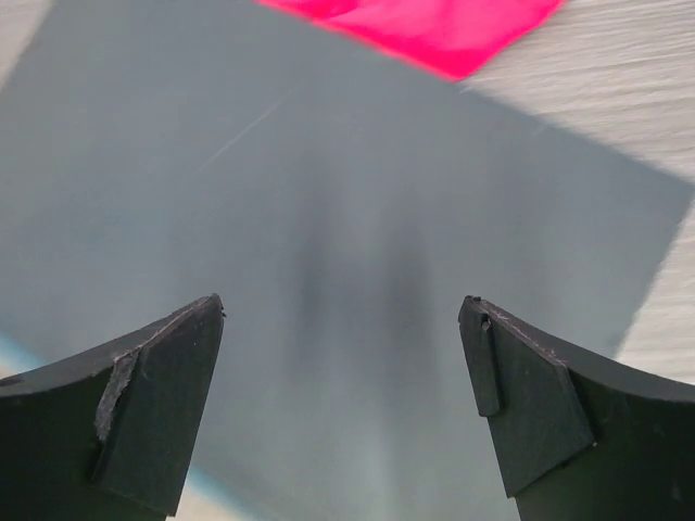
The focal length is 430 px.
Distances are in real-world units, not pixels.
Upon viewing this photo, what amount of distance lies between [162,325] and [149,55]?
0.818ft

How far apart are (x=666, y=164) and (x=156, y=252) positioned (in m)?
0.337

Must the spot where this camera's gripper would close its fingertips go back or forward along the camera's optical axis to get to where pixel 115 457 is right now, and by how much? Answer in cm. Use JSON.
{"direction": "back", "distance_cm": 6.6}

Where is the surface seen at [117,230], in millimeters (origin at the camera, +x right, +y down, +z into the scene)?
(-150, -19, 274)

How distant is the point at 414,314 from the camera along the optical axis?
0.795 ft

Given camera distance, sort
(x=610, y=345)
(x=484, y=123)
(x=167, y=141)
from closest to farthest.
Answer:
(x=610, y=345)
(x=484, y=123)
(x=167, y=141)

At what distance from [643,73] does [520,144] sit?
0.405 feet

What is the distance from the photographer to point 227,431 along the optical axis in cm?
24.8

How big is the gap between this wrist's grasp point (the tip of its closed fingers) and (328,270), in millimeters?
104

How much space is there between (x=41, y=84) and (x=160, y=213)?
0.137 meters

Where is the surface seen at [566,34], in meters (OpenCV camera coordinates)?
(0.154, -0.160, 0.297)

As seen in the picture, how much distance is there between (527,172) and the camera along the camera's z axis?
0.247 meters

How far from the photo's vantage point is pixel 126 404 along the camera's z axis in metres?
0.087

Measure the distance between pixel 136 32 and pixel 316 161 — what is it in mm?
163

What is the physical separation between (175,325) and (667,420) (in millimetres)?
106

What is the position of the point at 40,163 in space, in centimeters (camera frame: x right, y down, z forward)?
(-21.2, -6.6, 28.9)

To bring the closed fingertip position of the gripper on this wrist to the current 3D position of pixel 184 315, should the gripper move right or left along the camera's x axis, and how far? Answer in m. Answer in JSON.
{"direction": "left", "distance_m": 0.044}

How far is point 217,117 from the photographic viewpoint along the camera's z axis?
27.4 centimetres

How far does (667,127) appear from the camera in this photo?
11.09 inches

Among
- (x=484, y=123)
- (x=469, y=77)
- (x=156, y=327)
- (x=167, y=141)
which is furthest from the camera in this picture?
(x=469, y=77)

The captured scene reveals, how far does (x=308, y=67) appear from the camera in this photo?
0.888ft

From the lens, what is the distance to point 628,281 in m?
0.234

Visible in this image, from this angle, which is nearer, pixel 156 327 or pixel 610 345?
pixel 156 327

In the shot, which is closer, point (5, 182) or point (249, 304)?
point (249, 304)

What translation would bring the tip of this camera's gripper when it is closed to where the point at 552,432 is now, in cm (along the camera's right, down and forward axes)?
(4.4, 1.7, -6.3)

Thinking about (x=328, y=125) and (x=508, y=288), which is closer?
(x=508, y=288)

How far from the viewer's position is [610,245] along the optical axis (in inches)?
9.33
